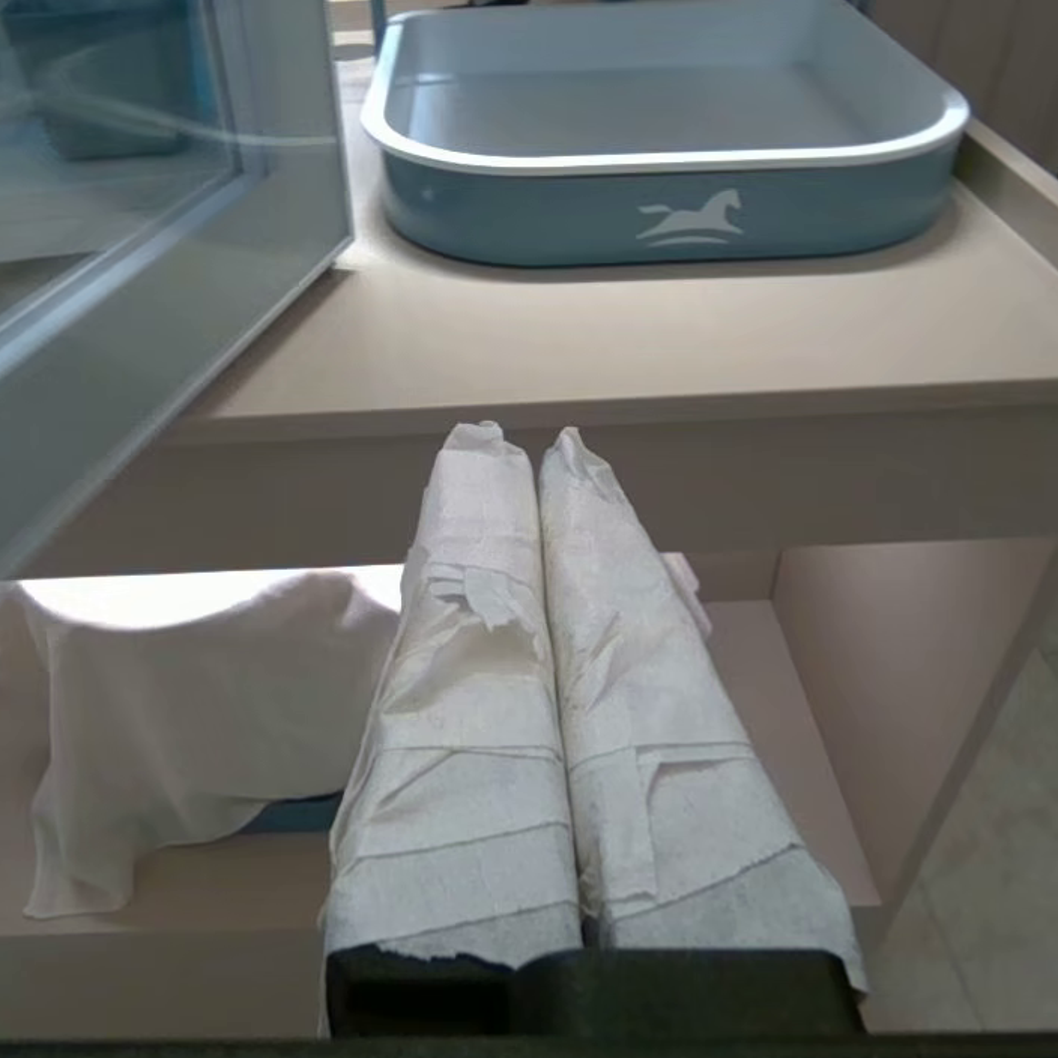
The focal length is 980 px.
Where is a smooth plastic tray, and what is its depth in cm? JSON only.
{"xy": [619, 131], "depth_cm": 68.4}
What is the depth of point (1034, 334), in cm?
46.4
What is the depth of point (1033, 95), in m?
1.011
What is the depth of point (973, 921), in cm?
119.3
